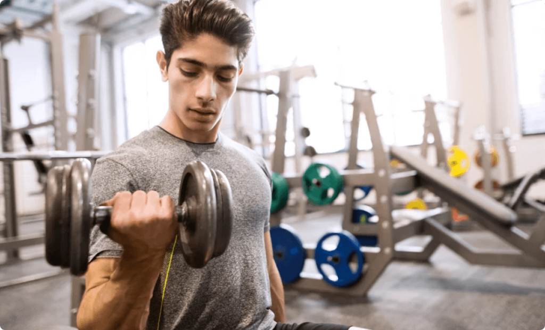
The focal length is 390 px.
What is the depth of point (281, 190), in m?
2.072
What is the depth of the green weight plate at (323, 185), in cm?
203.1
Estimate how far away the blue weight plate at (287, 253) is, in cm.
210.5
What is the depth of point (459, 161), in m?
3.471
